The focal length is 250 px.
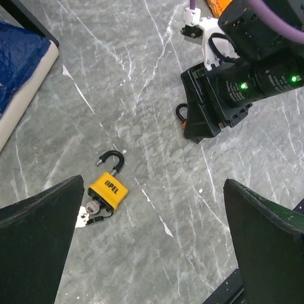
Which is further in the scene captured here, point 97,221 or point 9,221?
point 97,221

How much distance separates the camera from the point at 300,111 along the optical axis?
55.0cm

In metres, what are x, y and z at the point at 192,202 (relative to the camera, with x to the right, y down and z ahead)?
(0.067, 0.082, 0.403)

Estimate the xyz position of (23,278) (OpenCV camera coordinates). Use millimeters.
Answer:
(-45, 45, 88)

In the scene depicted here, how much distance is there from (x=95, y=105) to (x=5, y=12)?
0.185 m

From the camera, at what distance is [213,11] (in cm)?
55.1

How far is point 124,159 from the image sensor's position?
1.289 feet

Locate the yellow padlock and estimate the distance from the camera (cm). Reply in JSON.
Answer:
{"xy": [108, 190], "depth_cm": 34.2}

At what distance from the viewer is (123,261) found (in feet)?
1.133

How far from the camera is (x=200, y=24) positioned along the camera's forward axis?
0.316 metres

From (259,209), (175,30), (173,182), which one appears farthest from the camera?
(175,30)

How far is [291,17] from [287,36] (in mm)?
26

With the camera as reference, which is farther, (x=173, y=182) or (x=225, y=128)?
(x=225, y=128)

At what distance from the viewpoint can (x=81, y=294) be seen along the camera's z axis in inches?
12.58

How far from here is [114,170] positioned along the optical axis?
14.66 inches

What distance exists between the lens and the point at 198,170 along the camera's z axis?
16.71 inches

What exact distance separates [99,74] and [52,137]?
13.8 centimetres

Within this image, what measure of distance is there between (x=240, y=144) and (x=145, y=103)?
19.8 centimetres
